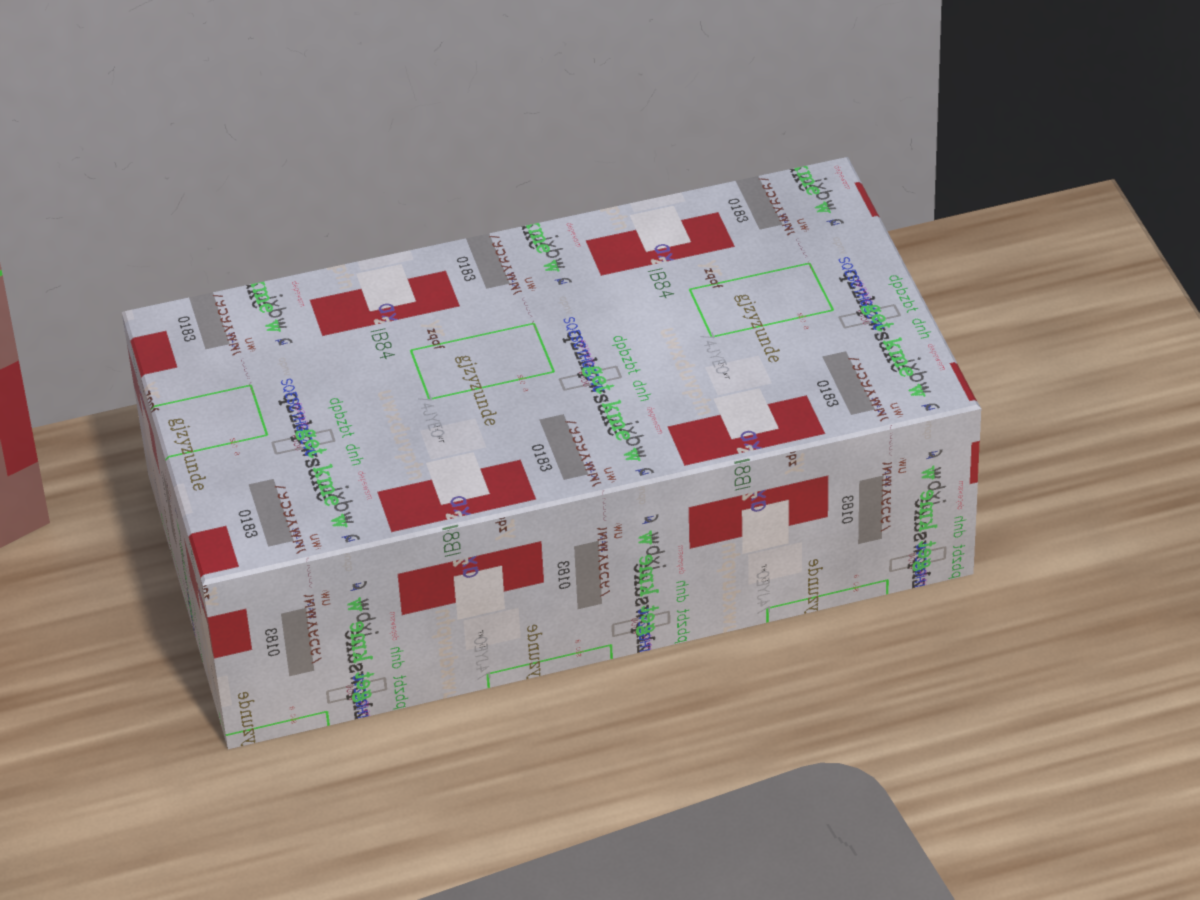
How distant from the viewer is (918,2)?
1.163m

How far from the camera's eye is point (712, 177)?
1.186 m

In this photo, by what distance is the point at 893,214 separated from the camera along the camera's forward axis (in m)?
1.219

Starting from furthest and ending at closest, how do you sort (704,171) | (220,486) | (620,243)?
1. (704,171)
2. (620,243)
3. (220,486)

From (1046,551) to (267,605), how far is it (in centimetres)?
19.4

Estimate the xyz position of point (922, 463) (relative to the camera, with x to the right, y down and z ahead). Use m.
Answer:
(0.075, 0.003, 0.882)

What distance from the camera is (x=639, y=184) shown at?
1179 mm

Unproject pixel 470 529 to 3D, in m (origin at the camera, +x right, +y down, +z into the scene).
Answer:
(-0.029, 0.018, 0.855)

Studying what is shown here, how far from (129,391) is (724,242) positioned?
31.0 cm

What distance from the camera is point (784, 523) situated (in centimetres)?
88.3

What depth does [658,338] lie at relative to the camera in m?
0.895

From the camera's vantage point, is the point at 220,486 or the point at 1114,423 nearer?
the point at 220,486

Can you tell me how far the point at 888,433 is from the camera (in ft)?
2.861

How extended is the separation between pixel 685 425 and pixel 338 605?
90mm

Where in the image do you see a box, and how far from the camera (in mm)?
[551, 447], 870 mm

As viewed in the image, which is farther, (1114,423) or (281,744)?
(1114,423)

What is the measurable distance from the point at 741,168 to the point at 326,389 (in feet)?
1.074

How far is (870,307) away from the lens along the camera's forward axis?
0.900 metres
